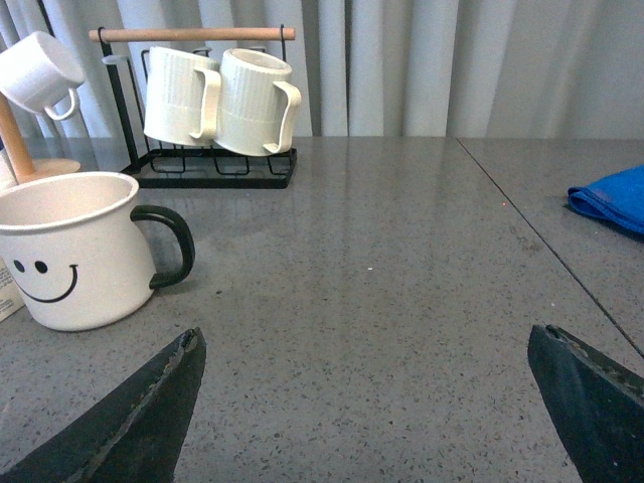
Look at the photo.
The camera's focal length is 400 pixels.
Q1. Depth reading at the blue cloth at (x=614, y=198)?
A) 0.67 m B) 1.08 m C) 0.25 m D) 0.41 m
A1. D) 0.41 m

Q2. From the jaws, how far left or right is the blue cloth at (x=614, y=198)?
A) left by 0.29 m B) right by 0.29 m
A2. B) right by 0.29 m

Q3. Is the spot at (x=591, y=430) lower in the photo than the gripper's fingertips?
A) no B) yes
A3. B) yes

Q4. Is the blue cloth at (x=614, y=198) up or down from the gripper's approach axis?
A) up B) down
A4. B) down

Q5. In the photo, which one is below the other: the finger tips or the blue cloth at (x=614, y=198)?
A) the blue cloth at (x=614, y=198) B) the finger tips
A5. B) the finger tips

